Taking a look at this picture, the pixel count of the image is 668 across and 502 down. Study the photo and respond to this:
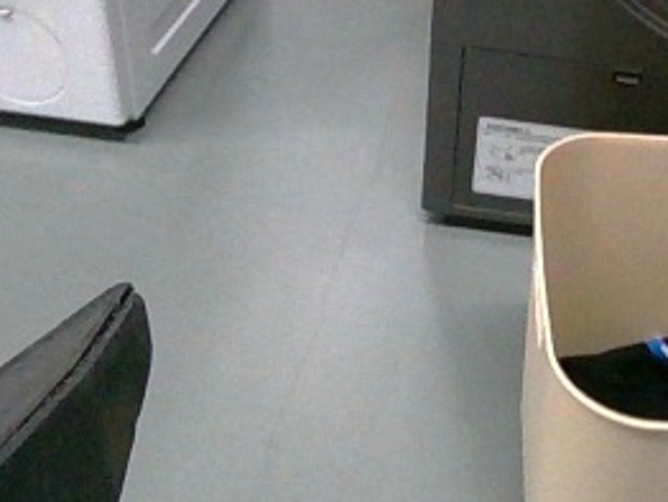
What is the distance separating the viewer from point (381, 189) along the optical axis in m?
1.035

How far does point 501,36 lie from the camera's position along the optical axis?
0.835 m

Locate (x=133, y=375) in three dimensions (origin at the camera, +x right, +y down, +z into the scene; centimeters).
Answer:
(-1.9, 1.2, 10.3)

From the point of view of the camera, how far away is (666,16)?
79.2cm

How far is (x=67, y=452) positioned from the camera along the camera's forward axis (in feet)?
0.290

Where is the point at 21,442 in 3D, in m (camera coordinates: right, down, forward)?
(-0.023, 0.014, 0.082)

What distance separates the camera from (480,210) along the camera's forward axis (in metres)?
0.944

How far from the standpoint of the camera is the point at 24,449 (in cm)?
8.2

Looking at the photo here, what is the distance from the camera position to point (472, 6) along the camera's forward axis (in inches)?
32.47

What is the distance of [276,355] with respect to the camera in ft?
2.776

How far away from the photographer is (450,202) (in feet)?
3.116

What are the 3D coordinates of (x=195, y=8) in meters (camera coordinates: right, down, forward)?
(-0.164, -0.290, 1.222)
